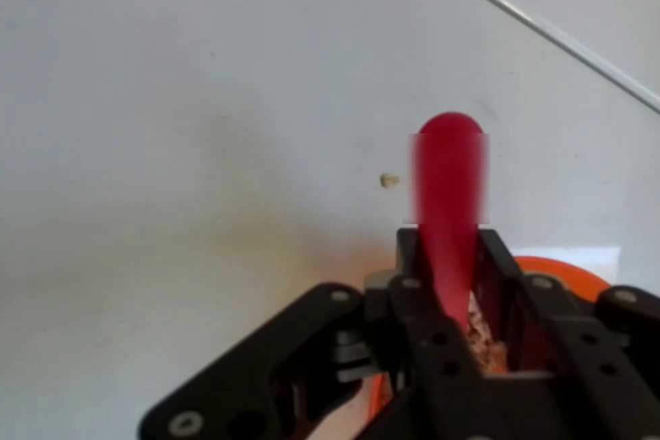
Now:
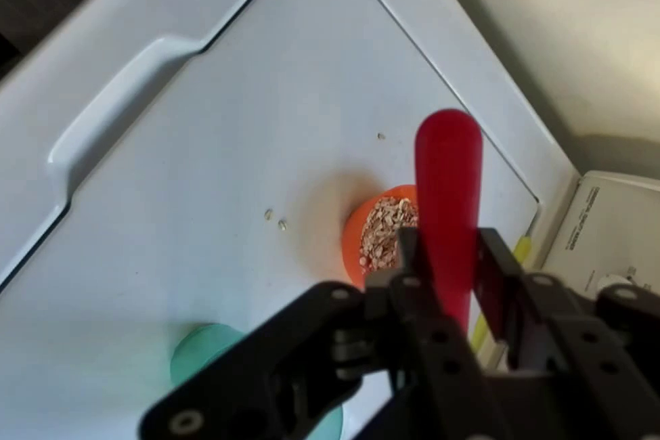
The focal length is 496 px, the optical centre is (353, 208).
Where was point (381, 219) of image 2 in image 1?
hidden
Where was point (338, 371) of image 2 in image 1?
on the gripper
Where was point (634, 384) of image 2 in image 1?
on the gripper
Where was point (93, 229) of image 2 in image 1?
out of view
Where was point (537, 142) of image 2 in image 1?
out of view
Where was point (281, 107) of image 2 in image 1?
[109, 205]
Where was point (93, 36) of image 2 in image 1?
out of view
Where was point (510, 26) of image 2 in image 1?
out of view
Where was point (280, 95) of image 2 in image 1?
[96, 179]
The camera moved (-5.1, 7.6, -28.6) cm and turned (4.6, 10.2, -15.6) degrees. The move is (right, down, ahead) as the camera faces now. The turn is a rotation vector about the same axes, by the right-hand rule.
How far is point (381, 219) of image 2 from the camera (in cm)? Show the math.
In image 1: hidden, so can't triangulate
Depth by eye ≈ 47.2 cm
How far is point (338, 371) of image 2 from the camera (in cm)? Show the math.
In image 1: it moves with the camera, so can't triangulate
Depth by eye ≈ 12.0 cm
